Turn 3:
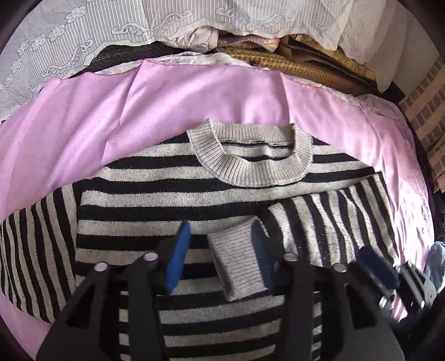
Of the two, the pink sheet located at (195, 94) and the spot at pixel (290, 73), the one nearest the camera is the pink sheet located at (195, 94).
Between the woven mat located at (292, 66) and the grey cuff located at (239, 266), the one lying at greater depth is the woven mat.
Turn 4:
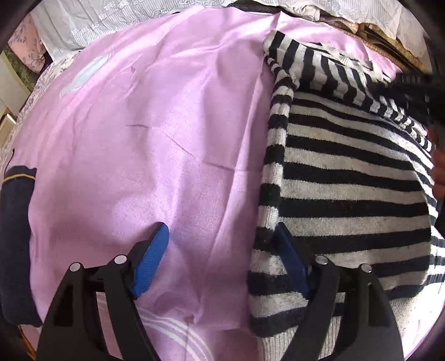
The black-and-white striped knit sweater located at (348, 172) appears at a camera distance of 119 mm.
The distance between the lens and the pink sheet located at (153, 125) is 134 mm.
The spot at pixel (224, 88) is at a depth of 171 mm.
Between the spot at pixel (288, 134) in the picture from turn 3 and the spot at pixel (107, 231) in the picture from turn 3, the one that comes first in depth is the spot at pixel (107, 231) in the picture from turn 3.
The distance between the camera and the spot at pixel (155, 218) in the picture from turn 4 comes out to 108 mm.
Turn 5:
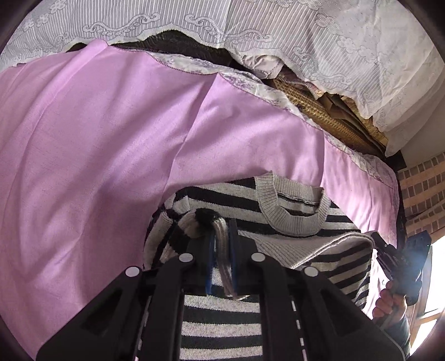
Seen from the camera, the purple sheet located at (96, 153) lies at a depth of 154 mm.
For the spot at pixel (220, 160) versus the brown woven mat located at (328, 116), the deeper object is the brown woven mat located at (328, 116).
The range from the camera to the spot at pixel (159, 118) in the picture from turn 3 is 200 mm.
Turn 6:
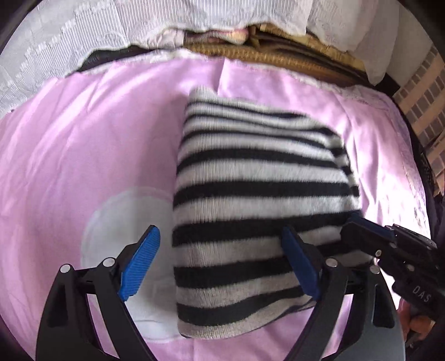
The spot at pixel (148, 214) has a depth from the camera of 167 mm.
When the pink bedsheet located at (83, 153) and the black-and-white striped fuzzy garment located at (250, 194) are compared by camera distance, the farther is the pink bedsheet.
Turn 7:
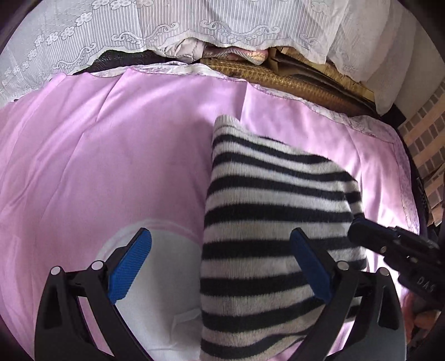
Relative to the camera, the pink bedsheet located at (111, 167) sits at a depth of 192 mm.
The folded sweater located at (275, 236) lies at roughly 125 mm from the camera.
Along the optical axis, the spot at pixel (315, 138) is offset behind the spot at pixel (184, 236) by 88 mm.
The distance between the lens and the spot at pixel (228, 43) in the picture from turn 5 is 262 mm.
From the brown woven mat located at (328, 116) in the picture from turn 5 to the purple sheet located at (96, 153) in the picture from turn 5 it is 526 mm.
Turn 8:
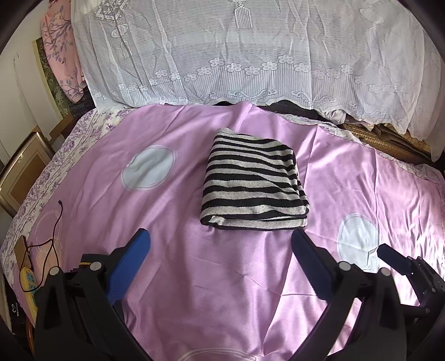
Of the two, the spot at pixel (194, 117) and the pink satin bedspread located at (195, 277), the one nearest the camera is the pink satin bedspread located at (195, 277).
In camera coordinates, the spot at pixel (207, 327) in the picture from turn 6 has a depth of 83 mm.
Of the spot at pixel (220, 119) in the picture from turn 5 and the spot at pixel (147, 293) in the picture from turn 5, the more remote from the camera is the spot at pixel (220, 119) in the picture from turn 5.
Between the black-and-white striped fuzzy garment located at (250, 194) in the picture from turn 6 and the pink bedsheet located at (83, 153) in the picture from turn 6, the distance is 242 mm.
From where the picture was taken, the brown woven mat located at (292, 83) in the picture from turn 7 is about 372 mm away.
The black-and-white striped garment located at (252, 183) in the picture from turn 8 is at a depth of 312 mm.
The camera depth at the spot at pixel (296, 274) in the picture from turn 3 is 63 mm.
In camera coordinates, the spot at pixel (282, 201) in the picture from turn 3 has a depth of 172 mm.
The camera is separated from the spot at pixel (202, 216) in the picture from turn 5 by 127 mm.
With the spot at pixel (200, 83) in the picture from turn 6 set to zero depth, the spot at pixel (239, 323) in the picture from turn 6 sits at -151 mm.
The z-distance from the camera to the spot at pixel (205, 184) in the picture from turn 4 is 127 mm.
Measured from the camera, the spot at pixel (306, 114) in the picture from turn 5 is 382 mm away.
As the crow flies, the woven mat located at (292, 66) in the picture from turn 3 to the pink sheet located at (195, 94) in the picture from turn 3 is 306 mm.
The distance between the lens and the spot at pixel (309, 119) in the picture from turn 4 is 144 mm.
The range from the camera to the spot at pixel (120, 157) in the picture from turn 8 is 457 mm.
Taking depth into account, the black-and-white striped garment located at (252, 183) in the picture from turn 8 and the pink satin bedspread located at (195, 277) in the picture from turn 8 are 196 mm apart.
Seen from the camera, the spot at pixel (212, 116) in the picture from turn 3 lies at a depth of 210 mm.
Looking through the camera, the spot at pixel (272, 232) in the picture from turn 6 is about 117 mm away.
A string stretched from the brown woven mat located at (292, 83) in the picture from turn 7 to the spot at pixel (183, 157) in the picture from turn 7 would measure 372 mm.
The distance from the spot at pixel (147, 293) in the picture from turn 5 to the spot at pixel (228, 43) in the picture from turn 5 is 394 mm.
